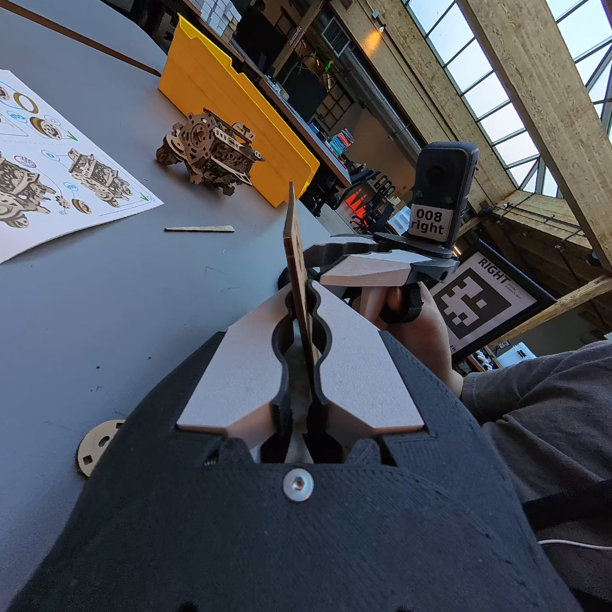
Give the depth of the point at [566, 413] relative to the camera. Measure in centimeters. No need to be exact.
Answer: about 25 centimetres
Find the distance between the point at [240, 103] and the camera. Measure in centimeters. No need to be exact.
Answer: about 41 centimetres
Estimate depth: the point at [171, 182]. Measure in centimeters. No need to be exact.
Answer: about 29 centimetres
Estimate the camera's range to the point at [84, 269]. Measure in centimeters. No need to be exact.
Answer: about 16 centimetres
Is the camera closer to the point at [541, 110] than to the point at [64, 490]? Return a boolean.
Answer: false
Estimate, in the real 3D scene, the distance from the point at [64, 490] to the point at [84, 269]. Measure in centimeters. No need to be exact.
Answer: about 12 centimetres
